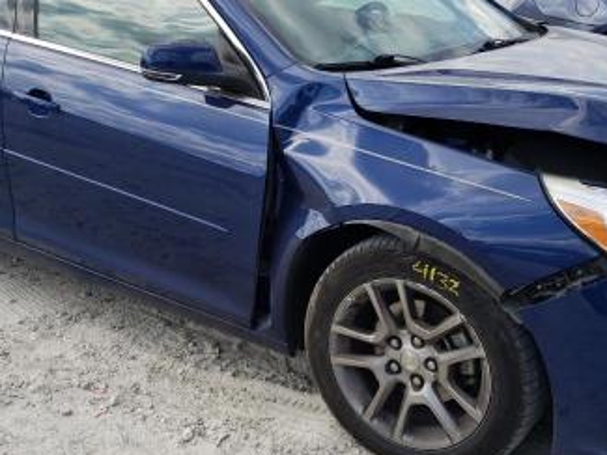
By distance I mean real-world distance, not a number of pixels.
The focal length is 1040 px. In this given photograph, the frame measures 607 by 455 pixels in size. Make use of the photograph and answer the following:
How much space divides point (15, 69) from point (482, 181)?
1873 mm

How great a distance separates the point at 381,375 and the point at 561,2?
470 cm

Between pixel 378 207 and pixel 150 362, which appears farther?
pixel 150 362

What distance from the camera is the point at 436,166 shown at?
2.89 metres

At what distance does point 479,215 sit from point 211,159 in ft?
3.00

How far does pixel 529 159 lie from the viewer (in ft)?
9.50

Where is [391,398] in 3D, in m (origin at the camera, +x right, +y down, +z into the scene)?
(0.27, 0.52, 3.19)

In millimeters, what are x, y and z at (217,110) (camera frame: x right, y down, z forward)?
(-272, -370, 3285)

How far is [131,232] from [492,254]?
1359 mm

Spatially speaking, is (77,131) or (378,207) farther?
(77,131)

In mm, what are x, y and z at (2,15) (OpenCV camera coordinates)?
(-1135, -801, 3930)

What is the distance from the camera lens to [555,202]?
274cm

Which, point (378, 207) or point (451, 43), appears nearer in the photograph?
point (378, 207)

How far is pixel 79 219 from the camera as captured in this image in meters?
3.73

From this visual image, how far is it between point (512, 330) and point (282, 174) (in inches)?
33.5

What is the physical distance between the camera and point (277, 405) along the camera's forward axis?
355cm

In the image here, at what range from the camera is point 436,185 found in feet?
9.43

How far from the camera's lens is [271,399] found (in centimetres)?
359

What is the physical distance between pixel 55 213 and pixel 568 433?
201 cm

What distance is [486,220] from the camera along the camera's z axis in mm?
2782

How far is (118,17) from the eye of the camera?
143 inches
